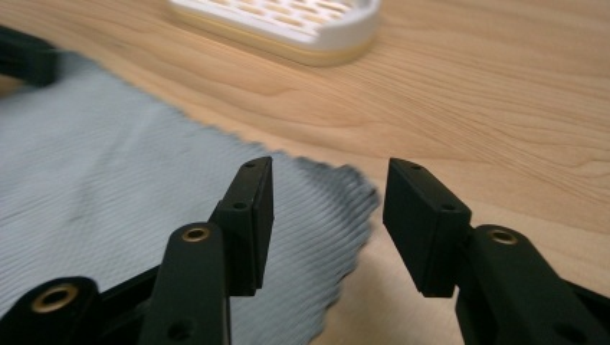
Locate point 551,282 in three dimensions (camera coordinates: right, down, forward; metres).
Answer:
(0.046, 0.020, 0.057)

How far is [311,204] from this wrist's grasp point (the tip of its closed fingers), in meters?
0.031

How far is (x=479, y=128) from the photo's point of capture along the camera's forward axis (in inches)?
6.38

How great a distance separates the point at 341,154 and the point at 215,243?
0.101 metres

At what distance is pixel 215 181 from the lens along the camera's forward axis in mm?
153

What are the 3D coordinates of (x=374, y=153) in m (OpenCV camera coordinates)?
(0.036, -0.010, 0.157)

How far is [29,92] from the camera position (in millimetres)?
196

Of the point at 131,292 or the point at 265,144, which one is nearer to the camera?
the point at 131,292

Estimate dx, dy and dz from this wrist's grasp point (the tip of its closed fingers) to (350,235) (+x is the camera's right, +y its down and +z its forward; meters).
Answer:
(0.011, 0.018, 0.021)

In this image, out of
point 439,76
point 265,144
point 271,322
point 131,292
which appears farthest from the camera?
point 439,76

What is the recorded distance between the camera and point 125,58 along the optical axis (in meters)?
0.215

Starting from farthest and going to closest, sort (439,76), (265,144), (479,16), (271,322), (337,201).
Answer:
(479,16), (439,76), (265,144), (337,201), (271,322)

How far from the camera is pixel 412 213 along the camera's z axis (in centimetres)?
8.6

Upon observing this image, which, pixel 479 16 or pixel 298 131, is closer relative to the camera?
pixel 298 131

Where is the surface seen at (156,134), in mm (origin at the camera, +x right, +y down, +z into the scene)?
(-82, -22, 172)

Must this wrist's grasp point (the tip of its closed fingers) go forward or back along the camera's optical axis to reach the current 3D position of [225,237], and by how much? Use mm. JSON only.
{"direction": "back", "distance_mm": 37}

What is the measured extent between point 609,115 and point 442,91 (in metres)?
0.083

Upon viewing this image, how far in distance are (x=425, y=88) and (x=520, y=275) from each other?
0.468 feet

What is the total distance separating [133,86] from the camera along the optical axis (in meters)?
0.196

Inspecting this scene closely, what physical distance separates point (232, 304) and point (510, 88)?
0.184m

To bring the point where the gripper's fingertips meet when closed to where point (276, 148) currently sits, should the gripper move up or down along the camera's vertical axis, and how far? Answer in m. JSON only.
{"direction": "up", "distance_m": 0.021}

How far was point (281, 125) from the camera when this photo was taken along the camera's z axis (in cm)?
17.2

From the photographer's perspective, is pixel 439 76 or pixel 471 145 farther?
pixel 439 76

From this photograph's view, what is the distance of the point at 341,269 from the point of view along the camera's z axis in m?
0.126

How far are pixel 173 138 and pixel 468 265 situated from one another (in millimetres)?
152

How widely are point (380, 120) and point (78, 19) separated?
0.837 feet

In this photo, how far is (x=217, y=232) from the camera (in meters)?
0.072
